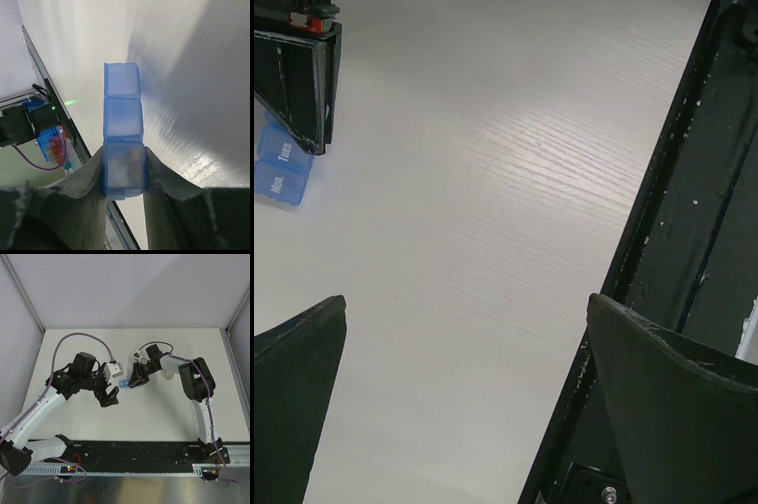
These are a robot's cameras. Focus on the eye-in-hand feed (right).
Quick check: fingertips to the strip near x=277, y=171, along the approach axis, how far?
17.6 cm.
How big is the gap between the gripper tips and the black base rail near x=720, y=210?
32.9 cm.
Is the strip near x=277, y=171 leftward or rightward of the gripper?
Left.
